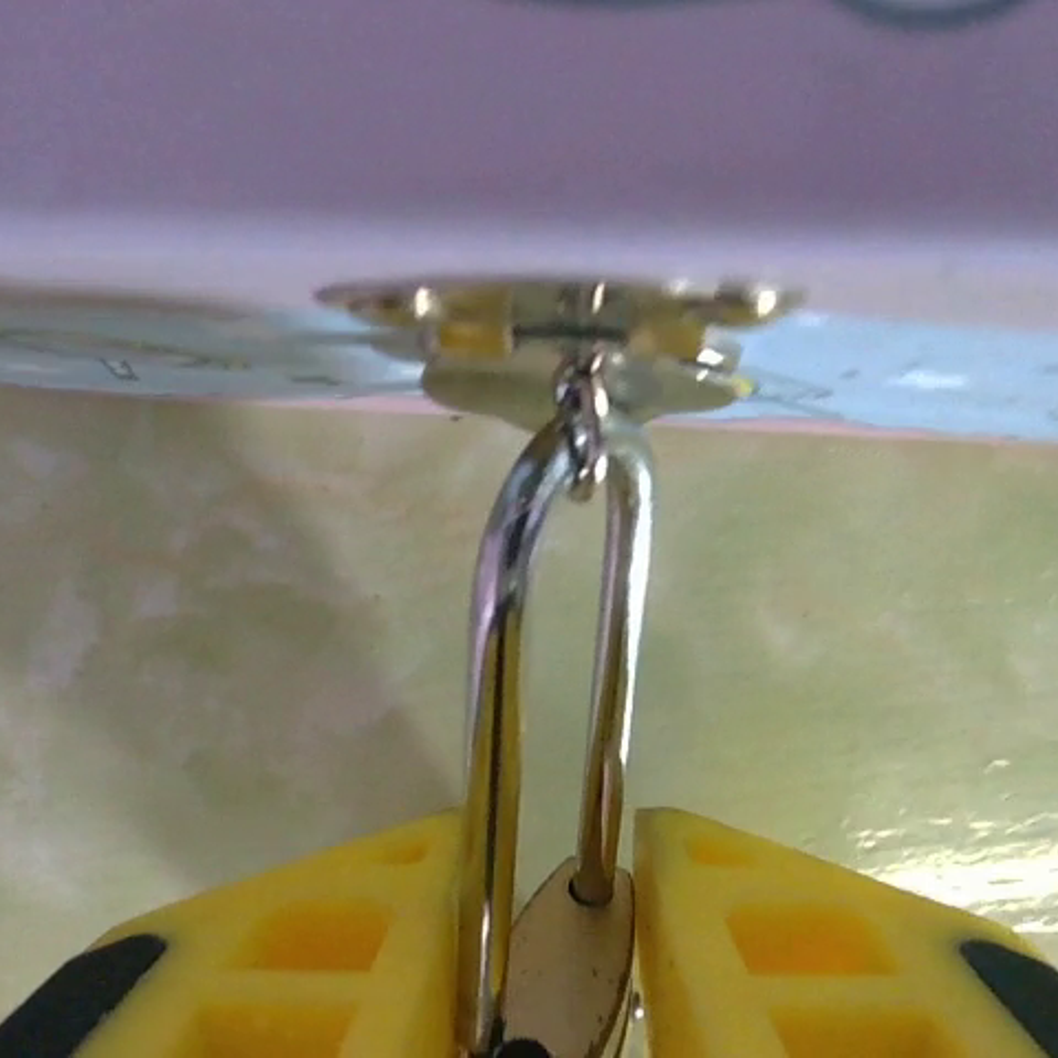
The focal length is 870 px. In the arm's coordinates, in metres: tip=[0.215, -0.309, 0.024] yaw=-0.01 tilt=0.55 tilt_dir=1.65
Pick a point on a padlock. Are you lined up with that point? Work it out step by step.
Padlock: at (569, 970)
Where the gripper would land: (561, 776)
Offset right in the picture ≈ 0.003 m
Offset up in the picture ≈ -0.011 m
Picture right, in the arm's axes = (cos(yaw), sin(yaw)) = (cos(-0.01), sin(-0.01)) = (1.000, -0.010)
Picture up, in the arm's axes = (-sin(yaw), cos(yaw)) = (0.010, 1.000)
Move = offset right × picture right + offset up × picture up = 0.003 × (1.000, -0.010) + (-0.011) × (0.010, 1.000) = (0.003, -0.011) m
Goal = tip + move = (0.215, -0.309) + (0.003, -0.011) = (0.218, -0.320) m
Distance to move = √(0.003² + (-0.011)²) = 0.011 m
Lined up (within 0.02 m)? 0.011 < 0.02, so yes
